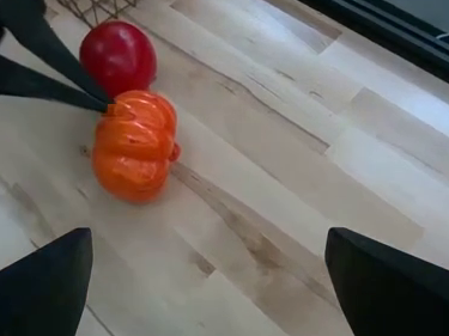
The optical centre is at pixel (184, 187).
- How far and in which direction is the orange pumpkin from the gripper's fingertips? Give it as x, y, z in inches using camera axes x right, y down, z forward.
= (-1.7, -1.7, 6.4)
